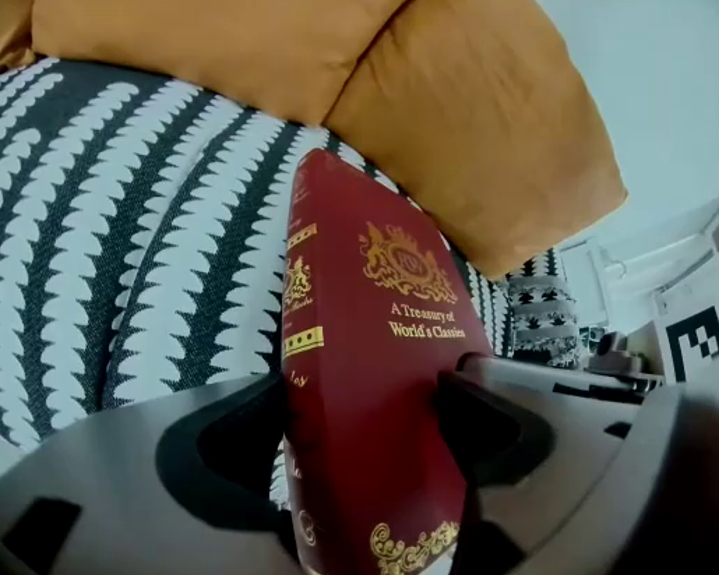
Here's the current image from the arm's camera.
**Need depth of the surface at <454, 214> from the camera. [cm] Format: JSON**
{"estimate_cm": 32}

**Does the surface at <362, 299> appear closer to the camera than the surface at <260, 325> in this picture? Format: JSON**
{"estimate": true}

**what is distance of the surface at <342, 293> to the camera
[cm] Format: JSON**
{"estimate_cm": 10}

**How far does the camera sit from the surface at <550, 214>, in cm? Format: JSON**
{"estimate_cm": 27}

**Say whether the surface at <229, 369> is located less than 6.4 centimeters from the camera that shot this. Format: JSON**
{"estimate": false}

**Where along the depth axis is the surface at <363, 212>, counting from the camera, in cm? Format: JSON**
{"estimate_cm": 13}

